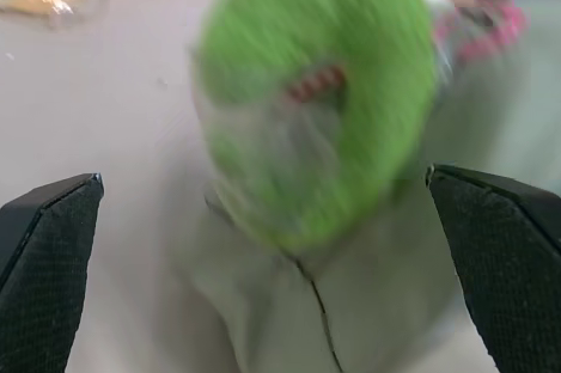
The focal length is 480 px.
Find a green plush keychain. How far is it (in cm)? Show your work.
Position in the image: (316, 79)
Edges: (198, 106), (436, 75)
Apparent size = sqrt((436 - 198)**2 + (106 - 75)**2) = 240 px
True size ~ 6.2 cm
Distance from the camera = focal length * true size / apparent size = 480 * 6.2 / 240 = 12.4 cm
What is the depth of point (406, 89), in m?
0.113
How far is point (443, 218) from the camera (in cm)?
9.9
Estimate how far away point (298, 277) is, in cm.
17.1
